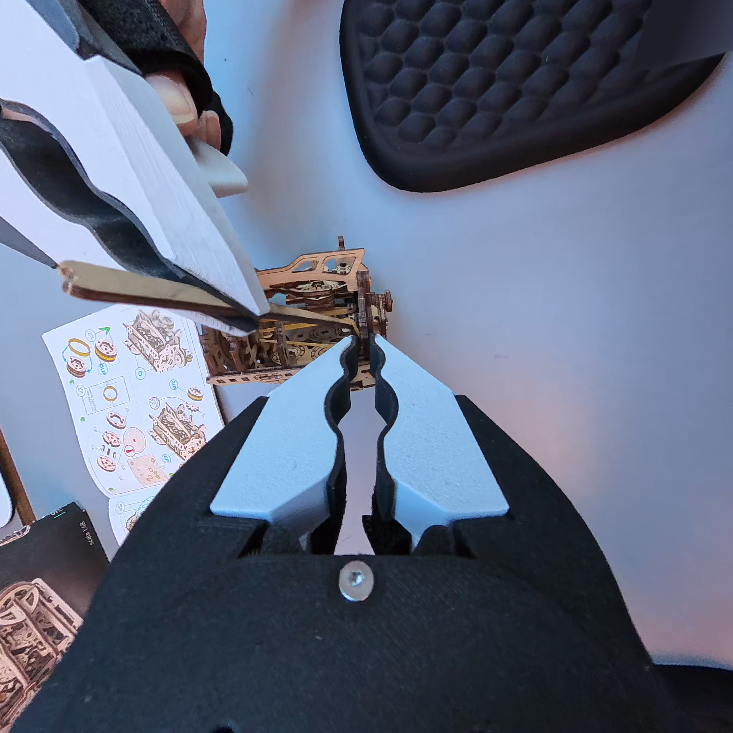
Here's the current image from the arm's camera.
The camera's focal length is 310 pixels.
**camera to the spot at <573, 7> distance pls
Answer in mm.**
148 mm

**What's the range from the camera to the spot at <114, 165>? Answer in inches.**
3 in

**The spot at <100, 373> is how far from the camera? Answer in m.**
0.25 m

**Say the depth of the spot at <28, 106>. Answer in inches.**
3 in

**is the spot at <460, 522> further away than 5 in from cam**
no

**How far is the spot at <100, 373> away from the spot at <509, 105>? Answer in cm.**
34 cm

